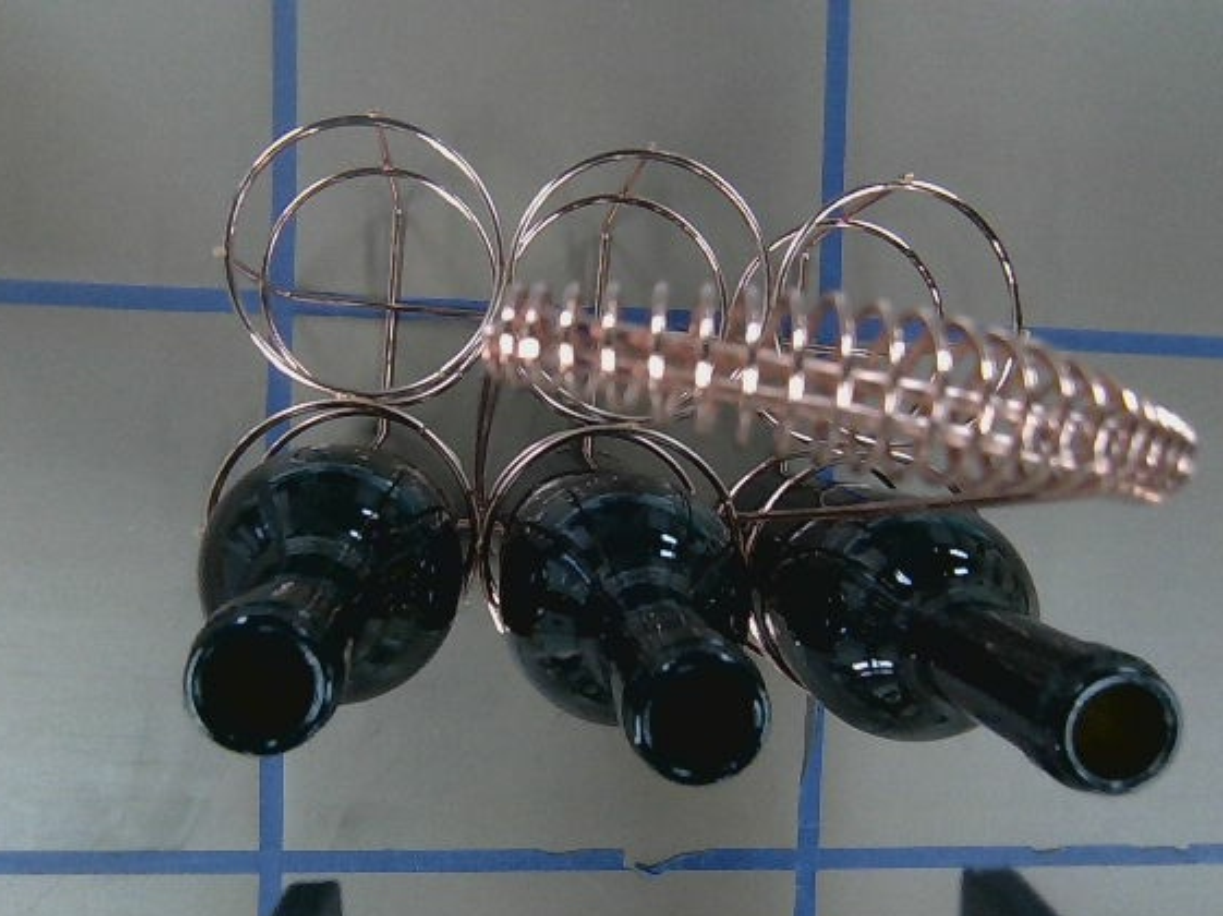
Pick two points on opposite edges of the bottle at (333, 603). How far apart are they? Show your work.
Real size ≈ 6.8 cm
Edge pixels: (200, 587), (451, 618)
Apparent size = √((451 - 200)² + (618 - 587)²) = 253 px
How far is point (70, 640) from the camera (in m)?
0.42
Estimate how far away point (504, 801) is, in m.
0.44
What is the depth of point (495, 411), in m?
0.43
